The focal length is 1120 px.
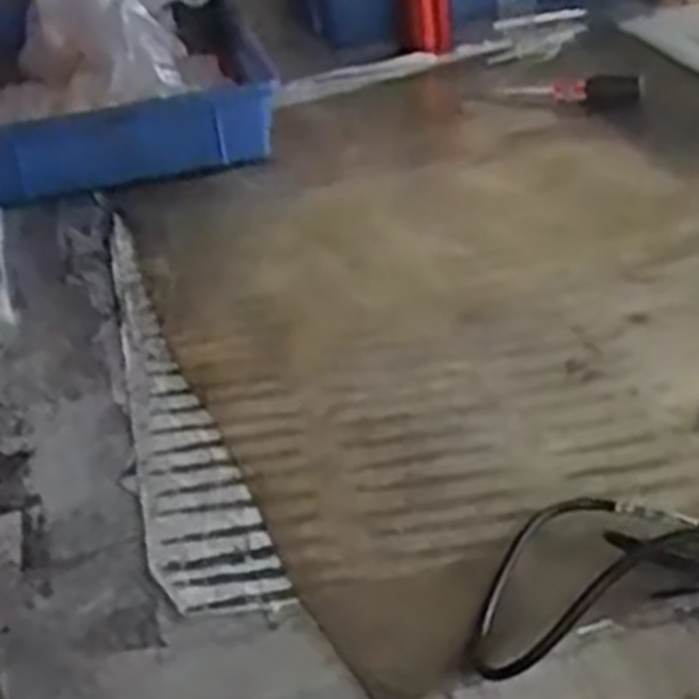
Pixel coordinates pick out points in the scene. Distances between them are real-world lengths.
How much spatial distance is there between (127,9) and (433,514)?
0.53 metres

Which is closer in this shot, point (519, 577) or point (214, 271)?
point (519, 577)

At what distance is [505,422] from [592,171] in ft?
1.22

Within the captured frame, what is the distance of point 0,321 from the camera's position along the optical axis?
0.82 m

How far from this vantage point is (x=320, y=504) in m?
0.64

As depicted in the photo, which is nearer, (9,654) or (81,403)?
(9,654)

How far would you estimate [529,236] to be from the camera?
0.90 m

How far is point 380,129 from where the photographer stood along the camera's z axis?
3.702 ft

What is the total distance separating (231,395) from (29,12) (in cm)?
64.4

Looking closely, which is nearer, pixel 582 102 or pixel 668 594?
pixel 668 594

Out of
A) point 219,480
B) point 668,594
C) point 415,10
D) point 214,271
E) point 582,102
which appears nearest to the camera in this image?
point 668,594

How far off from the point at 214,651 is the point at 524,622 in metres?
0.15

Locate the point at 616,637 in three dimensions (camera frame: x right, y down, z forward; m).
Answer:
(0.129, 0.139, 0.536)

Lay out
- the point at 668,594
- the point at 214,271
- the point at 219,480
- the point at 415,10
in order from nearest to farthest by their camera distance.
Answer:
the point at 668,594
the point at 219,480
the point at 214,271
the point at 415,10

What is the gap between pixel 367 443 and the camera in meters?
0.68

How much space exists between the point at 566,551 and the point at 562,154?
522mm

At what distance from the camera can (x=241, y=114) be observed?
1.01 meters

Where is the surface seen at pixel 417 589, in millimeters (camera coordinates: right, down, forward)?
(34, 122, 565)

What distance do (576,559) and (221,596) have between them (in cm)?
18.4

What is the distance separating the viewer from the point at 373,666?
0.53 m

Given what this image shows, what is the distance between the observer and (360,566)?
0.59m

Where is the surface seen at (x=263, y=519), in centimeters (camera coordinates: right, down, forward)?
(-4.8, 9.6, 62.9)

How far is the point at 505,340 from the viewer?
76.3 cm
